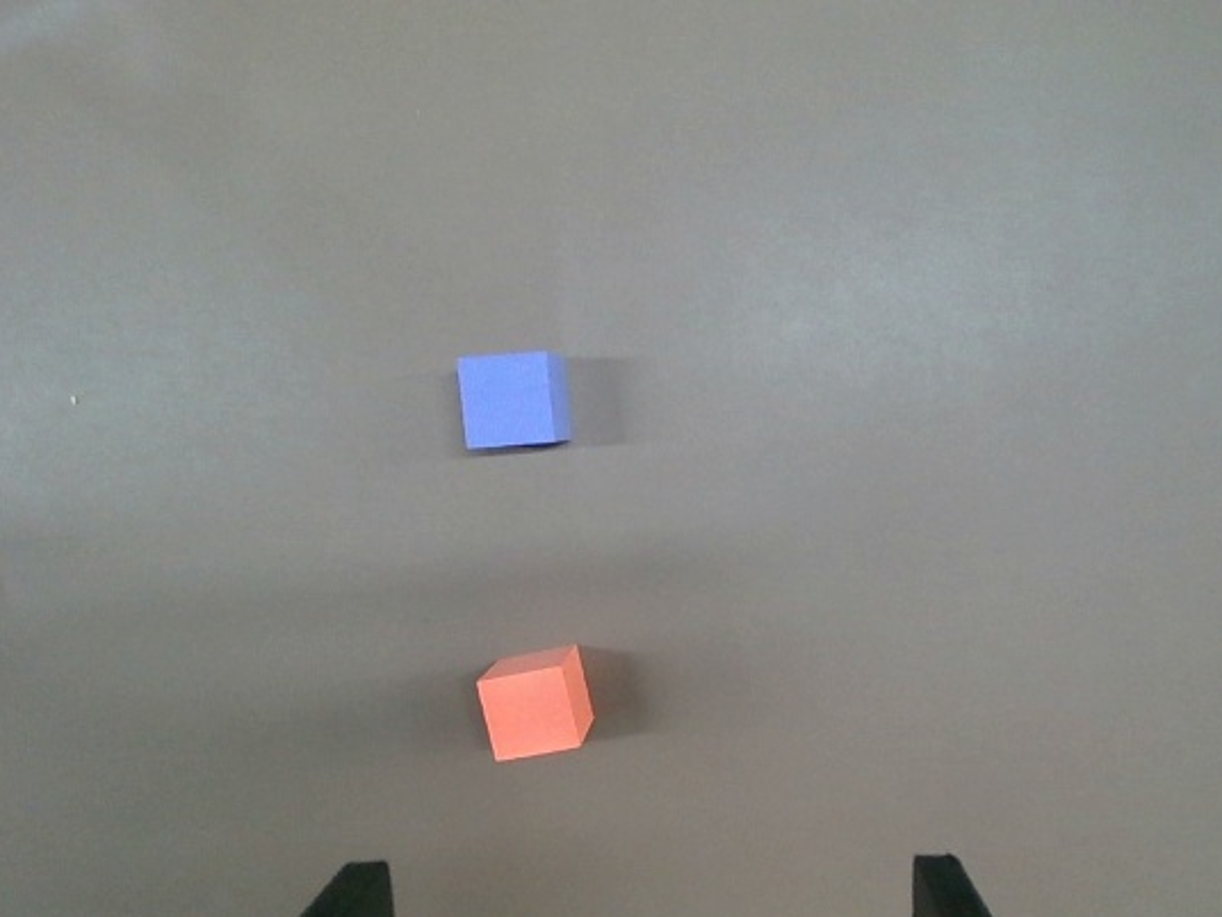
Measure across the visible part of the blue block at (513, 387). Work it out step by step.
True size ≈ 5.9 cm
Edges: (511, 355), (518, 446)
Size in the image = √((518 − 511)² + (446 − 355)²) = 91 px
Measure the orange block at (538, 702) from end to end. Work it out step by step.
True size ≈ 7.4 cm
Edges: (485, 714), (588, 693)
Size in the image = √((588 − 485)² + (714 − 693)²) = 105 px
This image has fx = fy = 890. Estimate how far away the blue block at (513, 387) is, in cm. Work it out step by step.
Distance from the camera = focal length × true size / size in the image = 890 × 5.9 / 91 = 57.7 cm
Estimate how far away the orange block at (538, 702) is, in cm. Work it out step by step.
Distance from the camera = focal length × true size / size in the image = 890 × 7.4 / 105 = 62.7 cm
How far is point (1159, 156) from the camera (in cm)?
60.6
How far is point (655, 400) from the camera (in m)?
0.64
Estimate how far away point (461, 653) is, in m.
0.68
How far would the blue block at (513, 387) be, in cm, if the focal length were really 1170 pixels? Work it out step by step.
Distance from the camera = focal length × true size / size in the image = 1170 × 5.9 / 91 = 75.9 cm
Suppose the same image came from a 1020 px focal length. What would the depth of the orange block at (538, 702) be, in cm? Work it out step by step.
Distance from the camera = focal length × true size / size in the image = 1020 × 7.4 / 105 = 71.9 cm
